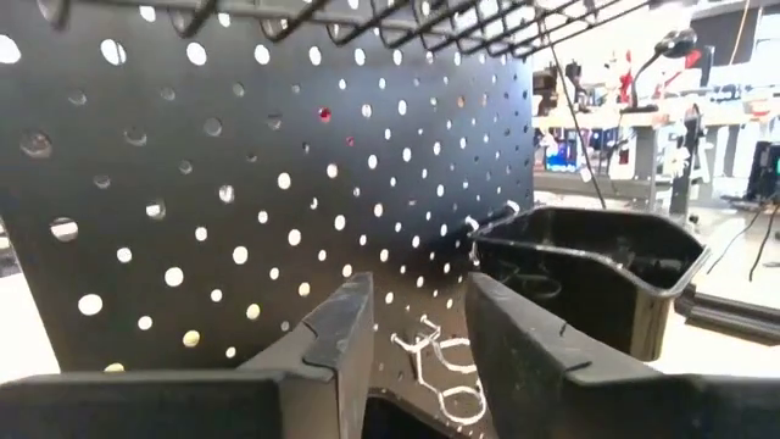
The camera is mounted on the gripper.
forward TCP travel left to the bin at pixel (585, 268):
8.0 centimeters.
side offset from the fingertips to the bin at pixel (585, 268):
Right 8.5 centimeters.
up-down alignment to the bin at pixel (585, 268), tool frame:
Down 3.3 centimeters.
